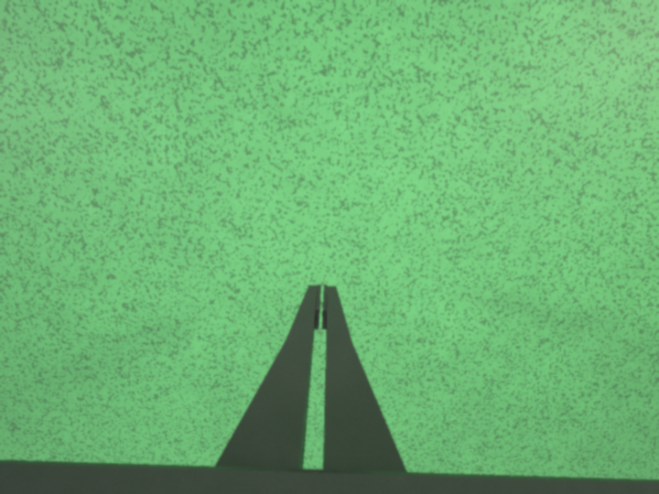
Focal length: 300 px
[request] In the actual world, the spot at (162, 108) is how far from the spot at (525, 344)? Answer in cm.
[reply] 25.2
[request] I'm wondering how far the spot at (144, 374) is from the spot at (426, 427). Answer in cm.
[reply] 19.7
[request] how far away is the spot at (162, 108) from the camera in this shot
Answer in cm.
[reply] 14.7
[request] What's the distance from my viewpoint to the spot at (426, 427)? Answer in cm.
[reply] 21.3
[request] The spot at (373, 15) is how far from the spot at (391, 349)? Answer in cm.
[reply] 18.3
[request] In terms of distance to the camera, which is greater: the spot at (373, 15) or the spot at (525, 344)?
[reply] spot at (525, 344)
[request] Give the depth of the spot at (144, 374) relative to the camera. Answer in cm.
[reply] 19.4
